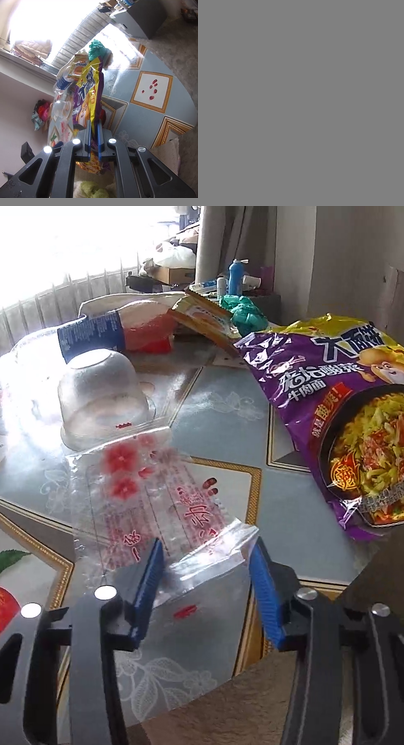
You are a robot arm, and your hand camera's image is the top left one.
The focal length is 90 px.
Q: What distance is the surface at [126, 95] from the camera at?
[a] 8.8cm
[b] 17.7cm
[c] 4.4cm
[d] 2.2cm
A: [b] 17.7cm
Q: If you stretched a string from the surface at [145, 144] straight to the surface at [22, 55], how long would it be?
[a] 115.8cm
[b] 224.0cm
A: [b] 224.0cm
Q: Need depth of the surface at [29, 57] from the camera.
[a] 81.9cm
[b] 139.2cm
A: [b] 139.2cm
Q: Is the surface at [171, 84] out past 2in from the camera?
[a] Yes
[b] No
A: [a] Yes
